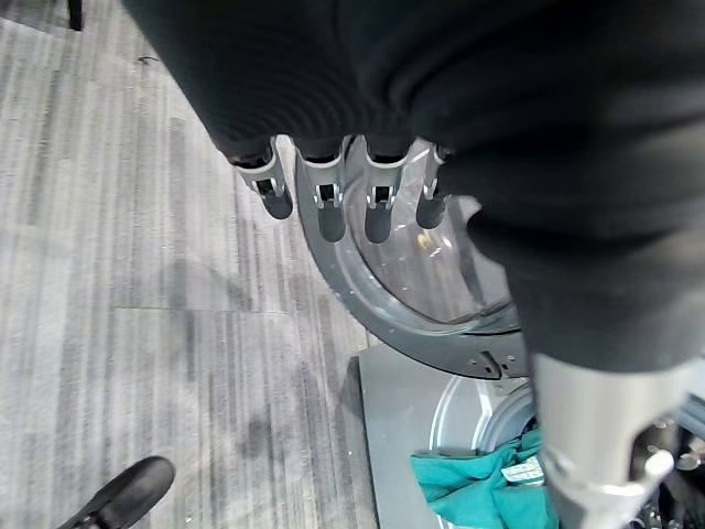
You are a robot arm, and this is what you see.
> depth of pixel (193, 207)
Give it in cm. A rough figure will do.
67
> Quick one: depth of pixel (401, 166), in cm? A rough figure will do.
13
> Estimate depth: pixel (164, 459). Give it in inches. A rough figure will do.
20
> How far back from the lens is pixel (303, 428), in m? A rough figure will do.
0.65
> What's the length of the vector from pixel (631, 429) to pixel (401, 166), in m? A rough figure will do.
0.10
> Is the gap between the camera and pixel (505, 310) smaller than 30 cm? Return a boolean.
false
